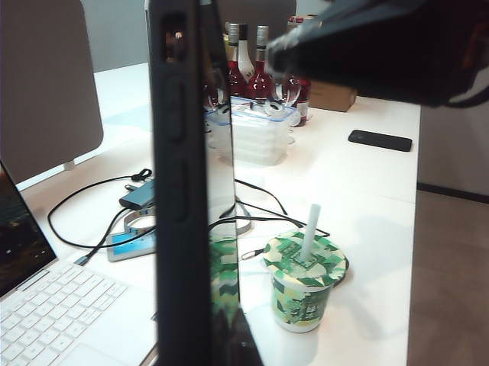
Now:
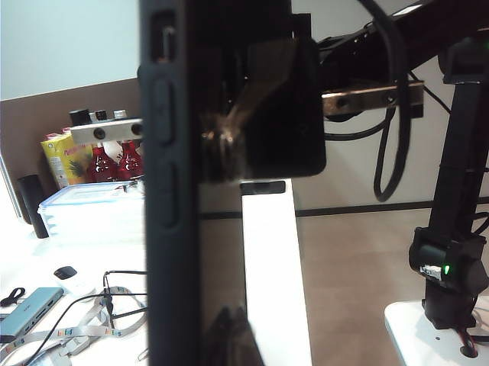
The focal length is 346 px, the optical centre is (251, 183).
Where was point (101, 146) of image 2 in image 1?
[236, 60]
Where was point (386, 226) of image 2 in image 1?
out of view
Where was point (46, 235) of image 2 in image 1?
hidden
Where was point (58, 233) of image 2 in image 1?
hidden
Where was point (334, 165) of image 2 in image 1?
[462, 141]
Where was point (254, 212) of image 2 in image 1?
[371, 163]
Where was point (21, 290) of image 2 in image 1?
[148, 171]
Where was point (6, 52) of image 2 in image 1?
out of view
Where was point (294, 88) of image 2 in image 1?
moved
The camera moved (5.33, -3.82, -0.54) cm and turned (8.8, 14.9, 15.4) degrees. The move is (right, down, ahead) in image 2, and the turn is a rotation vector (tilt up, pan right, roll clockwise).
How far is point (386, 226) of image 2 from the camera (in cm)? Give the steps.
Same point in image 1: out of view, so can't triangulate
Depth ≈ 228.8 cm
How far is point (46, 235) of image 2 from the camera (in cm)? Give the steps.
Same point in image 1: hidden, so can't triangulate
Depth ≈ 90.0 cm
